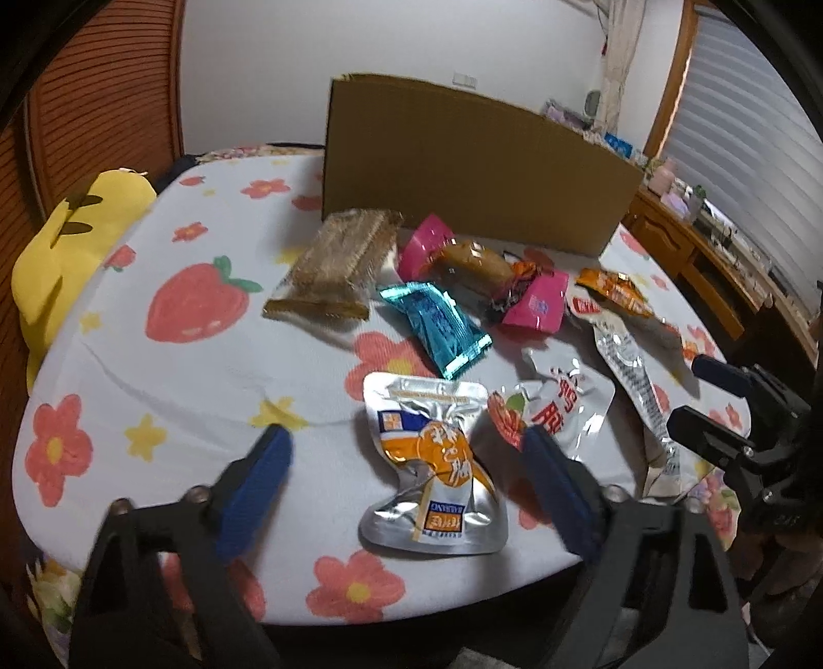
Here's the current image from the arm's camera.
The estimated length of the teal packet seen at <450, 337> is 60 mm.
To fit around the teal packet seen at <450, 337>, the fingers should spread 28 mm.
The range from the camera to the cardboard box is 201 mm.
